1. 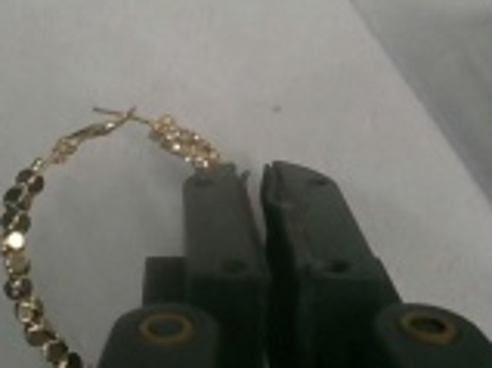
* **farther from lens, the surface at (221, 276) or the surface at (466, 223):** The surface at (466, 223).
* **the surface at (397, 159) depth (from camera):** 11.8 centimetres.
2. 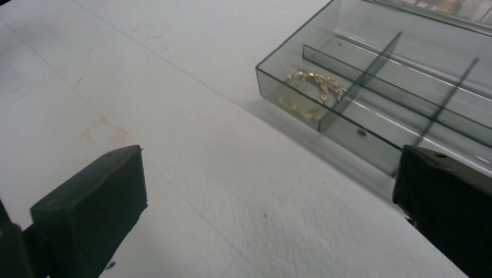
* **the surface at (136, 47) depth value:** 30.4 centimetres.
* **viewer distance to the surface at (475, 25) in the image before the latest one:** 12.3 centimetres.
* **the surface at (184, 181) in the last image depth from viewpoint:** 20.3 centimetres.
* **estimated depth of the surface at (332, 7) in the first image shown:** 12.5 centimetres.
